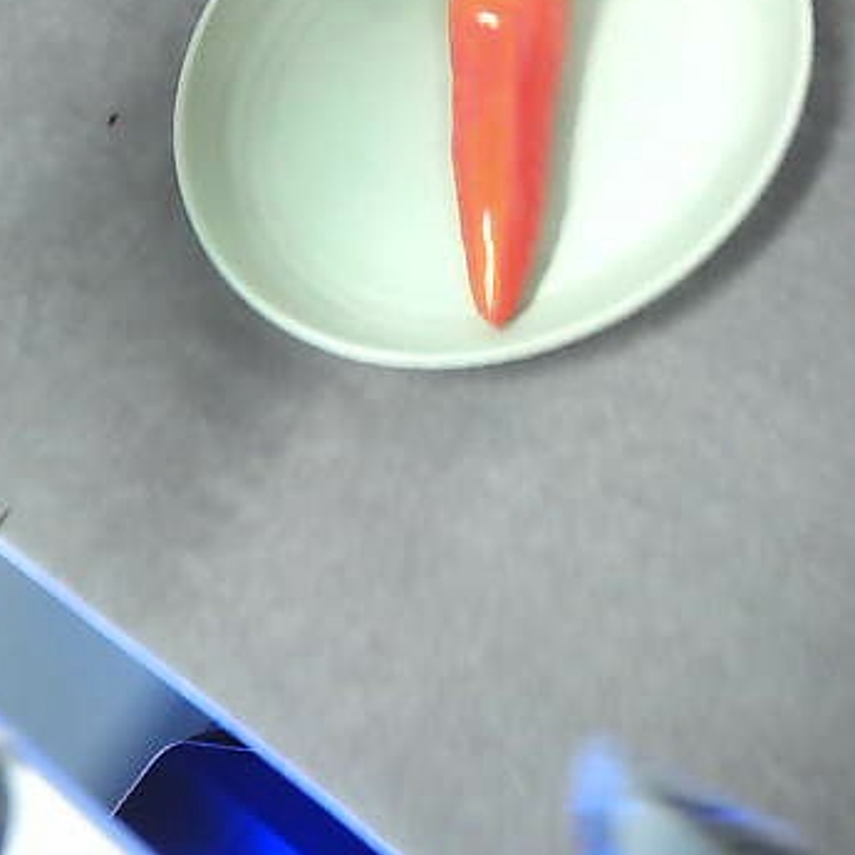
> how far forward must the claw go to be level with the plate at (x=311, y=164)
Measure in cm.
30.0
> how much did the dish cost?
can't tell from the photo
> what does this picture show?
a shiny orange-red, tapered object that looks like a toy carrot or pepper sits in a pale dish on a grey surface, with blue gripper parts along the bottom edge.
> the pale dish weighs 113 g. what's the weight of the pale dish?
113 g
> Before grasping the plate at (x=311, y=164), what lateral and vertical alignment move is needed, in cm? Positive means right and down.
0.3, -5.8
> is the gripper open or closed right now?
it looks open, with a wide gap between the blue parts.
